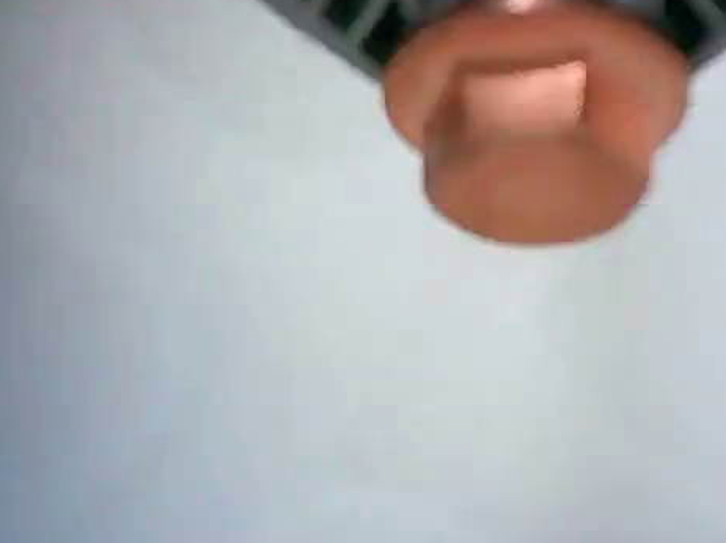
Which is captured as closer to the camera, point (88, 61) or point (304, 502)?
point (88, 61)

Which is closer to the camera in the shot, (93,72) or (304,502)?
(93,72)

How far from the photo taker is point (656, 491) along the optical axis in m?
0.211

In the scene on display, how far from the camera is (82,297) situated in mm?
180

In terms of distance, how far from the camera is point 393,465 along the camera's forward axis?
0.687 ft

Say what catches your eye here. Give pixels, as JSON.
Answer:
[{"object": "copper bolt", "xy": [536, 137]}]

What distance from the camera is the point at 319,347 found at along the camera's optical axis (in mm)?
187

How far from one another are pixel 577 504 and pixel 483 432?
40 mm

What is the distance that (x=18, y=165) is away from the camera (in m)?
0.161

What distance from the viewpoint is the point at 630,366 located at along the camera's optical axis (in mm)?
188

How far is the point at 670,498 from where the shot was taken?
0.698 ft

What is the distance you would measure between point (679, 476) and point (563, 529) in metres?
0.038

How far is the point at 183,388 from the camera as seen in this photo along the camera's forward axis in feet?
0.643

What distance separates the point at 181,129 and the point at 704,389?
14.7 centimetres

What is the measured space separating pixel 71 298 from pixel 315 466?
8.4 cm

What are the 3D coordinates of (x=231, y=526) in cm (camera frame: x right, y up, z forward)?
(-4.1, -8.0, 22.5)

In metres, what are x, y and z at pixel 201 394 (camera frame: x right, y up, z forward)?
(-0.044, -0.034, 0.197)
